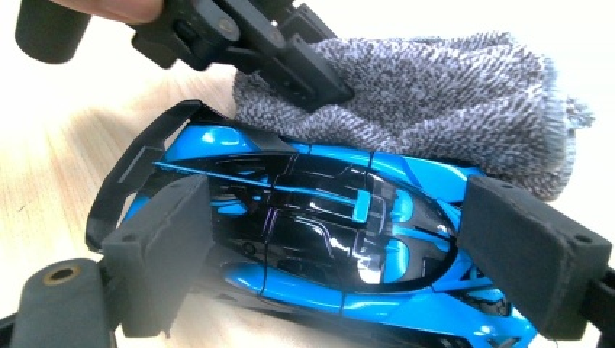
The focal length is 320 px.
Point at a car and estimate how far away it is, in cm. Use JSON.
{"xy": [335, 216], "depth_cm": 9.6}
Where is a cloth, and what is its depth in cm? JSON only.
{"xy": [460, 102], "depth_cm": 11.6}
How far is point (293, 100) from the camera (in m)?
0.136
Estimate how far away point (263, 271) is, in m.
0.097
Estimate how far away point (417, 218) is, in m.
0.105
